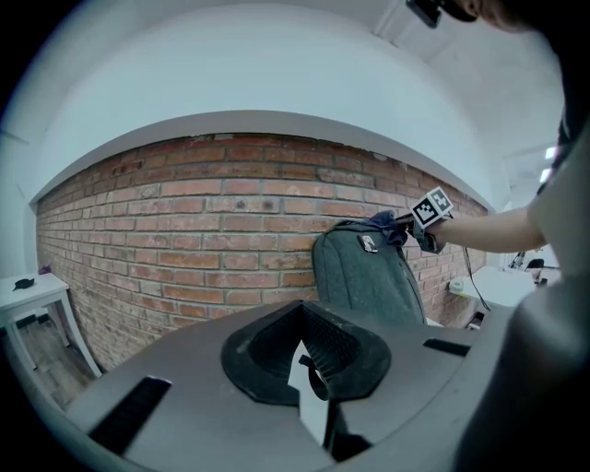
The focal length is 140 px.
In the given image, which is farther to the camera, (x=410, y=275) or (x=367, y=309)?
(x=410, y=275)

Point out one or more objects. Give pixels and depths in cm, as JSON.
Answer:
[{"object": "backpack", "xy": [363, 282], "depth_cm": 26.4}]

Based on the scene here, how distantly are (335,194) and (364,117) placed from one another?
0.856 feet

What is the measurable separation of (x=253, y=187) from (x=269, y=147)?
0.149 meters

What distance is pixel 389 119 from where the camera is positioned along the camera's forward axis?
0.329 metres

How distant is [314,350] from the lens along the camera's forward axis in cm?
8.8

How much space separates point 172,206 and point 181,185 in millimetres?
72

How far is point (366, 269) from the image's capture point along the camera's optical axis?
0.936 feet

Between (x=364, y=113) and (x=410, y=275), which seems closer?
(x=410, y=275)

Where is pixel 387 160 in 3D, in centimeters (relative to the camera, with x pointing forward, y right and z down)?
(49.4, 39.5, -31.8)

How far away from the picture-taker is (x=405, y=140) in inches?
13.56

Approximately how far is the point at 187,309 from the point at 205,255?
8.23 inches

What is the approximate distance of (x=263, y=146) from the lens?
408mm

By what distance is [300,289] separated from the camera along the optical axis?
0.432 m

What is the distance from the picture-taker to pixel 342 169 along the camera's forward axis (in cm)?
45.7

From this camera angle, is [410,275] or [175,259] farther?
[175,259]

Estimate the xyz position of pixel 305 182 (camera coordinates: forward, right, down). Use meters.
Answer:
(0.435, 0.031, -0.168)

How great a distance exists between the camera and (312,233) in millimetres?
440
